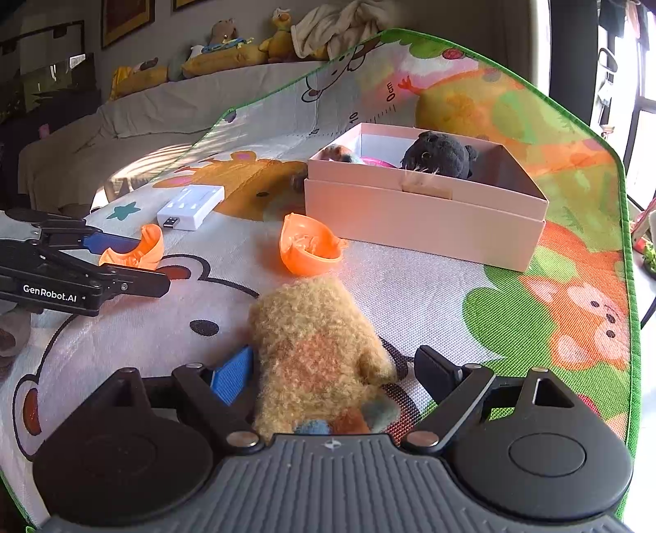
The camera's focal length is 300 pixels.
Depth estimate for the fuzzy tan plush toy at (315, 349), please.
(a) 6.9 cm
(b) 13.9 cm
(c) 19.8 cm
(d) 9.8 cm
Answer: b
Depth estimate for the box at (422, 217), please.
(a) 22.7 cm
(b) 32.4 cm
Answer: a
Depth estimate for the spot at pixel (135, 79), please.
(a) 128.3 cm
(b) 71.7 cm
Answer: a
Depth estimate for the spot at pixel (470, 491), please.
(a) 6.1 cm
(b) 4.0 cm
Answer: b
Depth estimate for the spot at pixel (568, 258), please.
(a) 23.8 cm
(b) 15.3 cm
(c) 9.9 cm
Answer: a
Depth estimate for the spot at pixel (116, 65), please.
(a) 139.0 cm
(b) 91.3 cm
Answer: a
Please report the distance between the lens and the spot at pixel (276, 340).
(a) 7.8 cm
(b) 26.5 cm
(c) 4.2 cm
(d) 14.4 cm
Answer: d
